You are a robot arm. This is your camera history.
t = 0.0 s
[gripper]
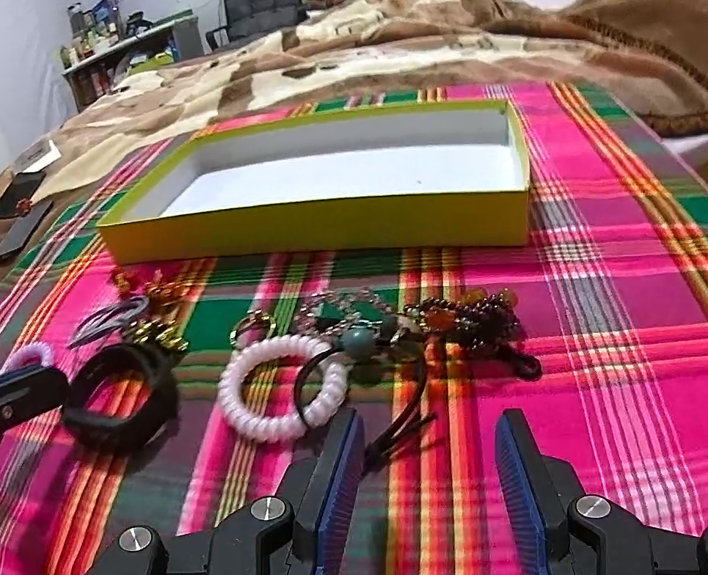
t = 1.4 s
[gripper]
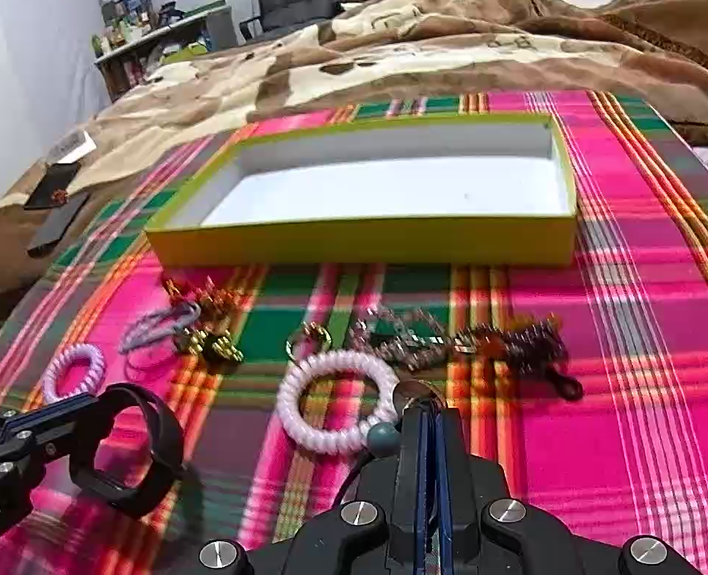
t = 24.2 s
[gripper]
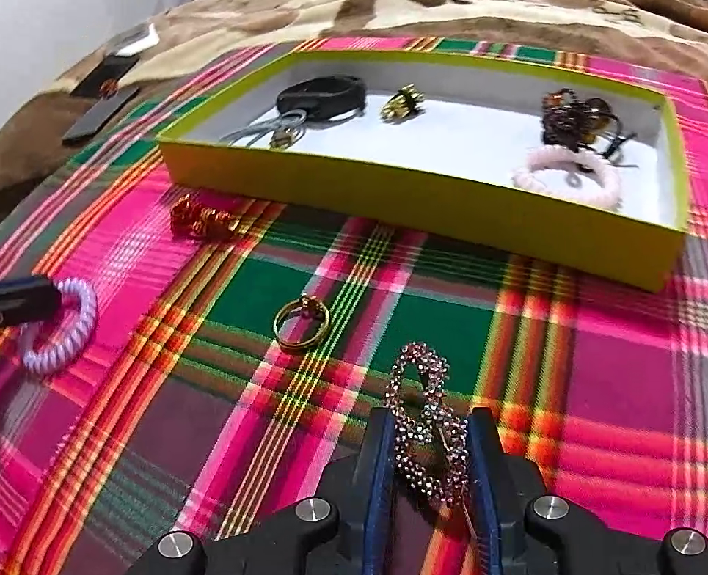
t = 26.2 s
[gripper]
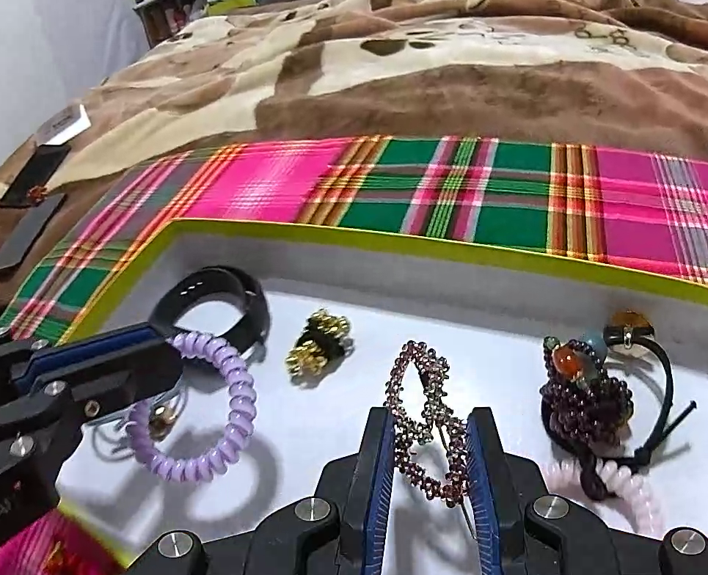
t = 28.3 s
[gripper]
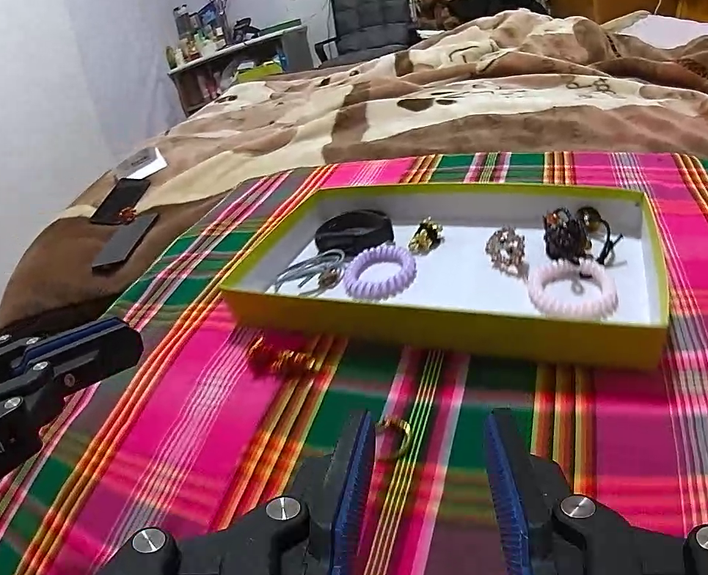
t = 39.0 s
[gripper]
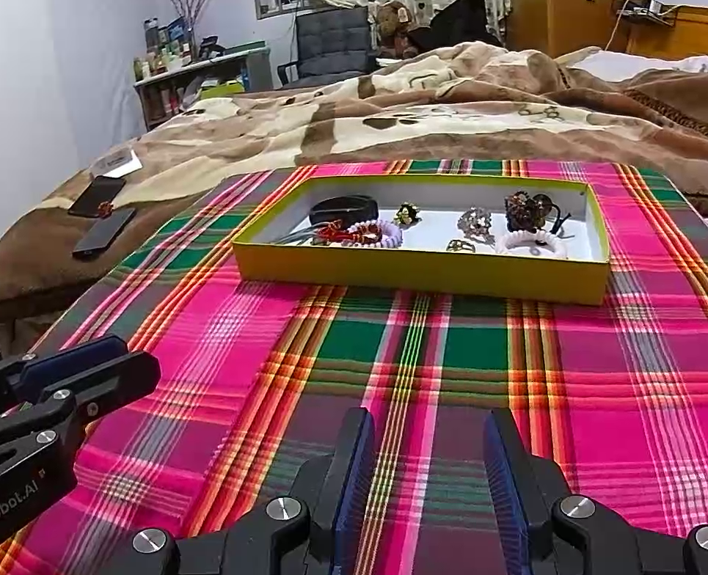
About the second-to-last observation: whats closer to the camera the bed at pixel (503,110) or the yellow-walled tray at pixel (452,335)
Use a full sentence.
In the comparison between the bed at pixel (503,110) and the yellow-walled tray at pixel (452,335), the closer to the camera is the yellow-walled tray.
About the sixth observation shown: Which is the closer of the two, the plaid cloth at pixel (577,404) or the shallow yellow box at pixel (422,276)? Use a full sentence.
Between the plaid cloth at pixel (577,404) and the shallow yellow box at pixel (422,276), the one more in the foreground is the plaid cloth.
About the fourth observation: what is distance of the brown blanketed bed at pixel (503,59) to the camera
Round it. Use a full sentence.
Seen from the camera, the brown blanketed bed at pixel (503,59) lies at a depth of 22in.
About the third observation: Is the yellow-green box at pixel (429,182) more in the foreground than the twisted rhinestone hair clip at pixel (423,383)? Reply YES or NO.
NO
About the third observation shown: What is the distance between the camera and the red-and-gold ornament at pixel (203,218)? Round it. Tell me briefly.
The depth of the red-and-gold ornament at pixel (203,218) is 9in.
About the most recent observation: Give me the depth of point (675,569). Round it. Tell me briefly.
The depth of point (675,569) is 2in.
